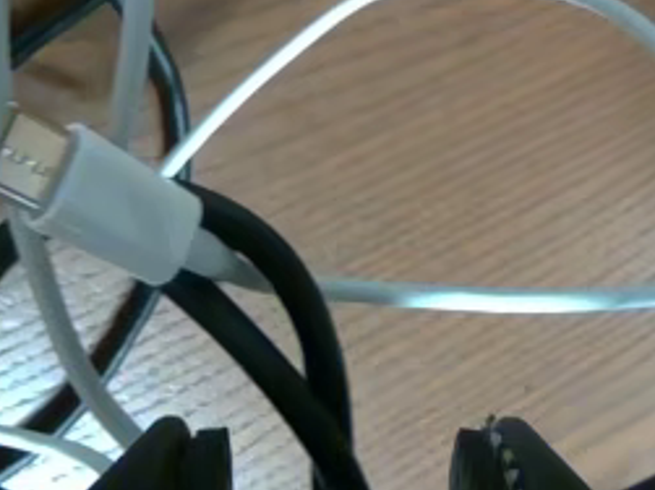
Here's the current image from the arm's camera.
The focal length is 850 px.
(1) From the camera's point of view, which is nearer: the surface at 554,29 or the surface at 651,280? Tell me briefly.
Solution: Looks like the surface at 554,29.
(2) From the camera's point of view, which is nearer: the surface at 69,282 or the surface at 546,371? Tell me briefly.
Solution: Looks like the surface at 69,282.
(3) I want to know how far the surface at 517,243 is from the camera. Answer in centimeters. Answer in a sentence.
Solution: That's 23.4 centimeters.
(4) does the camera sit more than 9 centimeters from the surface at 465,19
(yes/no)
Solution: yes
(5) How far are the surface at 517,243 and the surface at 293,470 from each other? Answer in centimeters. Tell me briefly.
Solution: Just about 8.5 centimeters.
